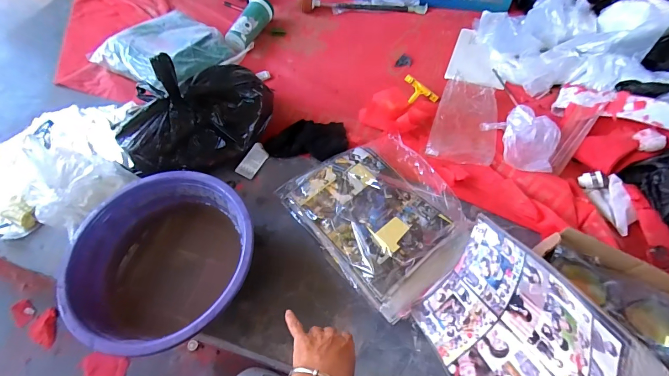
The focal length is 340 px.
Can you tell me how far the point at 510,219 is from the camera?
614mm

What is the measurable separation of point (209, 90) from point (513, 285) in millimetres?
618

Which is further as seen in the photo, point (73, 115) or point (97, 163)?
point (73, 115)

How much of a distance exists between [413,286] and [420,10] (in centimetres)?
83.1

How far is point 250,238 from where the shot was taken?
525mm

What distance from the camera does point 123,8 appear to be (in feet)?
3.844

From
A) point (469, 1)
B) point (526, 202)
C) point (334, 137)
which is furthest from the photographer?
point (469, 1)

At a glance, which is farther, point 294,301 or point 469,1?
point 469,1

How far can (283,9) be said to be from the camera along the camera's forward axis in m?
1.056

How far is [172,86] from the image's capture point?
59.6cm

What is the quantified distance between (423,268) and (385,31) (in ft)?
2.320

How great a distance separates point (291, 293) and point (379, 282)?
156mm

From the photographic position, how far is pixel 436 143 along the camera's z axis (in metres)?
0.700

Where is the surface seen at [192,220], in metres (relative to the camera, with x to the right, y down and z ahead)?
(-0.288, 0.066, 0.673)

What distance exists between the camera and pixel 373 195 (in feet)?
2.119

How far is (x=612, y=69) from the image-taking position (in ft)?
2.376

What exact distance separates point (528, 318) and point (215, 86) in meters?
0.654

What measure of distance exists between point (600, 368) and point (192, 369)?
2.206 feet

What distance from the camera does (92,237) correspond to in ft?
1.817

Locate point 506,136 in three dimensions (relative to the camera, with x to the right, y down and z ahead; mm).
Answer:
(332, -100, 664)

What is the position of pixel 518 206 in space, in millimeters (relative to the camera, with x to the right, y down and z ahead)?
(322, 33, 603)

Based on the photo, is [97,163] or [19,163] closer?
[97,163]

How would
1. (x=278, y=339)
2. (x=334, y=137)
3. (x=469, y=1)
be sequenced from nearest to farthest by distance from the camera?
(x=278, y=339) < (x=334, y=137) < (x=469, y=1)
